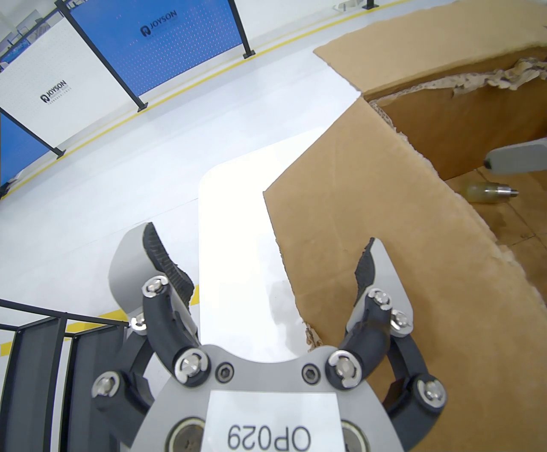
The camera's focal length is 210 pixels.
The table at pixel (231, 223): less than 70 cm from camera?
Yep.
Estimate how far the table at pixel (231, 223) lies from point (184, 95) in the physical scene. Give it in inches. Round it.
About 97 in.
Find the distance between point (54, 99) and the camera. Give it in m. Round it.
About 2.08 m.
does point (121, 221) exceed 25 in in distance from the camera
Yep.
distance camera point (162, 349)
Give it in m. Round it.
About 0.07 m.
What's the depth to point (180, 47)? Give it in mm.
About 2026 mm.
